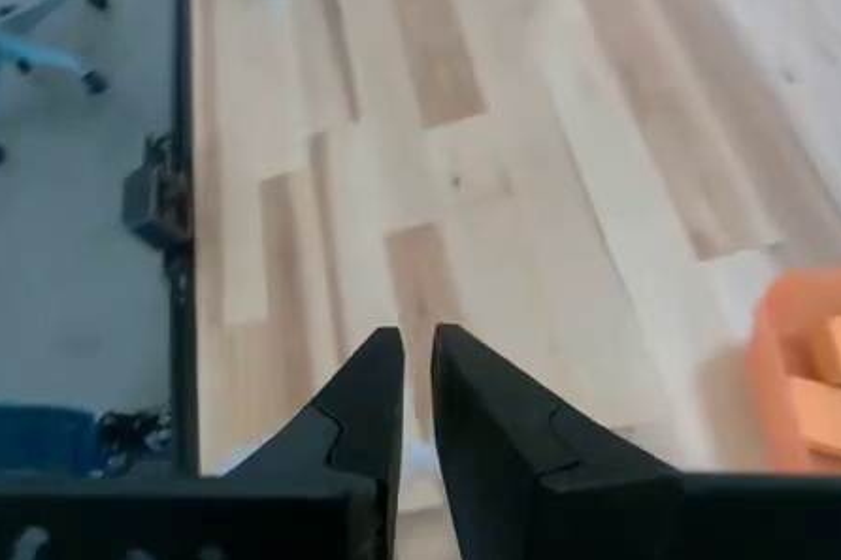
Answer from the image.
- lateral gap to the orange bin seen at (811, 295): right: 20.2 cm
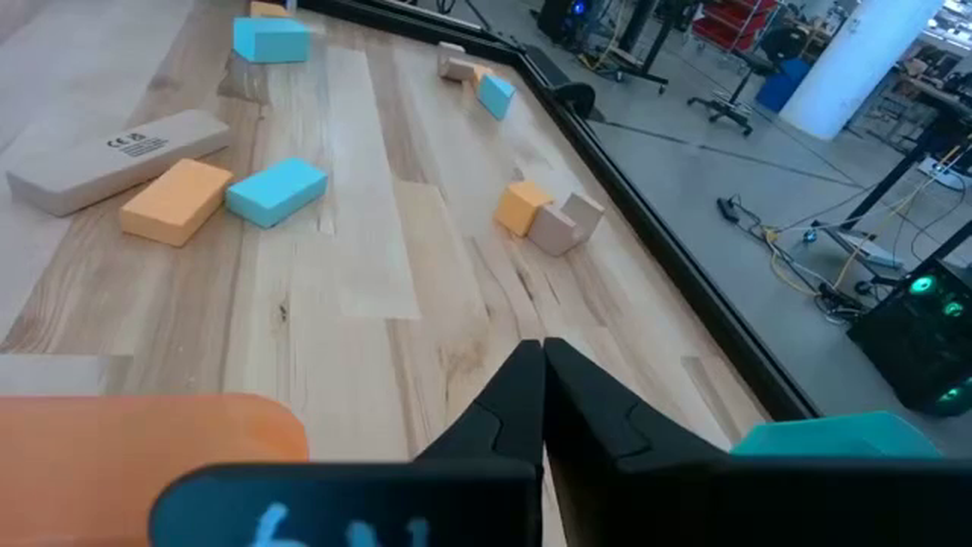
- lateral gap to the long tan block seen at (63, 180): left: 23.4 cm
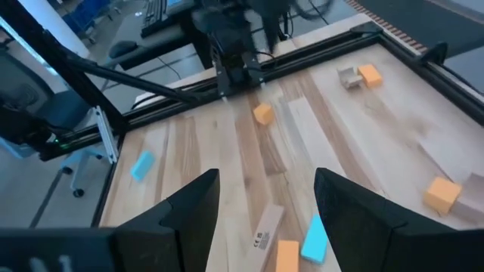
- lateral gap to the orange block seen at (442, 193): right: 25.1 cm
